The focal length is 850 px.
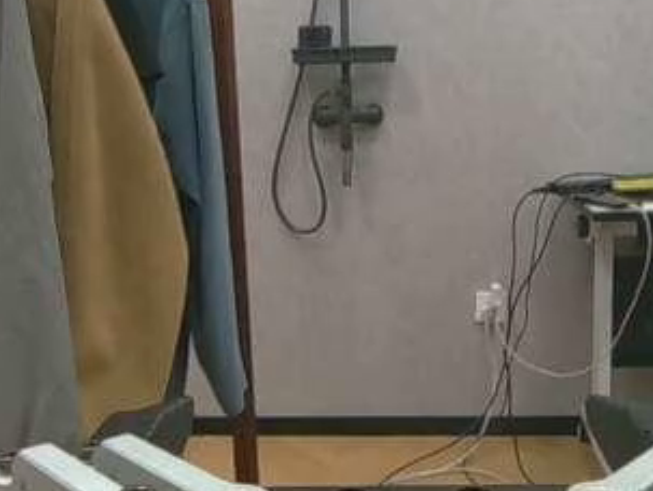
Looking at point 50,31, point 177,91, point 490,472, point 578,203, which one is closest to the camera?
point 50,31

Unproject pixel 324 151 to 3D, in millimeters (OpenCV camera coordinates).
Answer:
(-4, -261, 2361)

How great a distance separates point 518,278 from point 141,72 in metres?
1.598

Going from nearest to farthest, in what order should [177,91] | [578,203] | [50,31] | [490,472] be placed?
[50,31] < [177,91] < [578,203] < [490,472]

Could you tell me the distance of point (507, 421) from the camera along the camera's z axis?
8.036 feet

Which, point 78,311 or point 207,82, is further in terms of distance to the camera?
point 207,82

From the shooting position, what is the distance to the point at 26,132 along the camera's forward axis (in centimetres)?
83.5

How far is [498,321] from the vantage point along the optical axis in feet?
7.877

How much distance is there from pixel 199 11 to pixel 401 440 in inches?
64.61

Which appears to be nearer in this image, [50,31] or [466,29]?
[50,31]

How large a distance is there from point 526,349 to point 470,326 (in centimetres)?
17.3

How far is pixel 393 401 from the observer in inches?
97.66

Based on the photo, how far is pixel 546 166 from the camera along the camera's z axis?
2313 mm

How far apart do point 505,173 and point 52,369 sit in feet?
5.537

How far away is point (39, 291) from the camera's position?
850mm

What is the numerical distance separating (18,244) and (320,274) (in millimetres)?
1617

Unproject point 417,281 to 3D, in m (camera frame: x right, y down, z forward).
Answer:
(0.258, 0.100, 2.407)

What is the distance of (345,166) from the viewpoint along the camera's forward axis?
230.7 centimetres

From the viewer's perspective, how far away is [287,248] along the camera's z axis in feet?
7.955

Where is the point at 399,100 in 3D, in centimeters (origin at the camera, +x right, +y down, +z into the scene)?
(20.3, -40.0, 231.9)

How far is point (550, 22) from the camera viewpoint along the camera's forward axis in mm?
2243

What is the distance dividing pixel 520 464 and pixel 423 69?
3.603 feet
